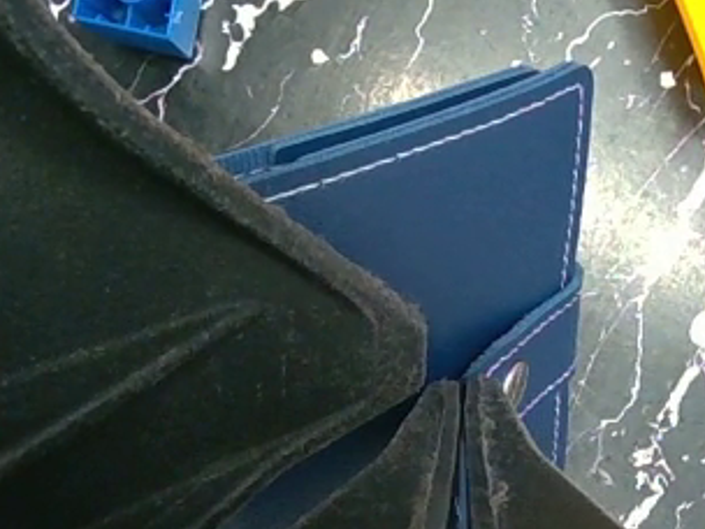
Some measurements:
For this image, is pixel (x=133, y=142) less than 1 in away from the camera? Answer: No
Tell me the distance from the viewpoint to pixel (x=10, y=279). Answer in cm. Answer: Close to 8.7 cm.
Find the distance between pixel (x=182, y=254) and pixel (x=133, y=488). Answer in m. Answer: Best guess: 0.028 m.
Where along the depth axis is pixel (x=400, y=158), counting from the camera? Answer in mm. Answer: Close to 122 mm.
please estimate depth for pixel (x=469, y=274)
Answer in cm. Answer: Somewhere near 14.1 cm.
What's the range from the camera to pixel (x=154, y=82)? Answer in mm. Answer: Its depth is about 356 mm.
